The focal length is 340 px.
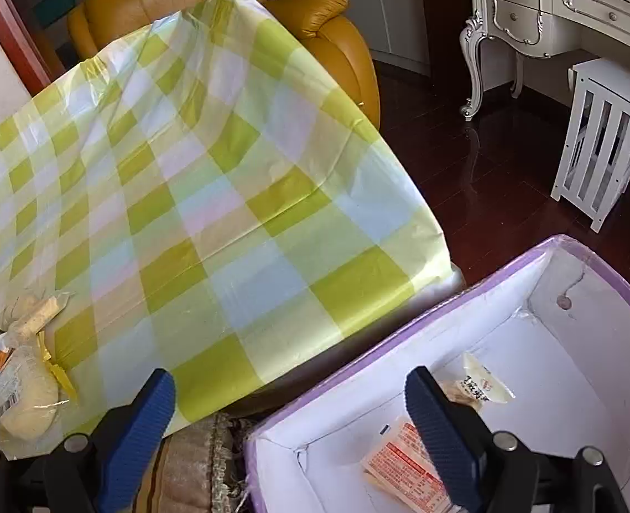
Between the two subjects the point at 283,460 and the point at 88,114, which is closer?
the point at 283,460

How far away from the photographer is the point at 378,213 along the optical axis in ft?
0.81

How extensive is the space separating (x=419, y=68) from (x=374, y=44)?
1.266ft

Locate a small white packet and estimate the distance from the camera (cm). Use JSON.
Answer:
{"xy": [484, 381], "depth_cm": 24.7}

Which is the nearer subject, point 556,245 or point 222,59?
point 556,245

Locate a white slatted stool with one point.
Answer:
(603,136)

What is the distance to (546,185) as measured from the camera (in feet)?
3.37

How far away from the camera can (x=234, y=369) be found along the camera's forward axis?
0.645ft

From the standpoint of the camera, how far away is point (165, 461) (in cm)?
17.0

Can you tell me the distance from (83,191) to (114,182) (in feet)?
0.23

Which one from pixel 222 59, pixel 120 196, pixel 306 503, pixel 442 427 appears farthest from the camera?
pixel 120 196

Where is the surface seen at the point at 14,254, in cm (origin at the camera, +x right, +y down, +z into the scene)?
(-45.6, -1.5, 37.1)

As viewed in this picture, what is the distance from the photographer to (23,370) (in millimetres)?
182

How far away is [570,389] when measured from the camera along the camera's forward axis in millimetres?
249

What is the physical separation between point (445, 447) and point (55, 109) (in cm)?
71.8

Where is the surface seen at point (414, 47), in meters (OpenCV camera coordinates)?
(0.567, -1.165, 1.589)

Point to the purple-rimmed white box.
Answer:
(625, 307)

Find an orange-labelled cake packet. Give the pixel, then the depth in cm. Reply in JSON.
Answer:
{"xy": [407, 467], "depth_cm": 21.2}

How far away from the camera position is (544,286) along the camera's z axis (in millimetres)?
277

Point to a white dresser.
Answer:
(600, 25)

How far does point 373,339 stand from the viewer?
0.728ft

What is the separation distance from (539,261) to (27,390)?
0.42m
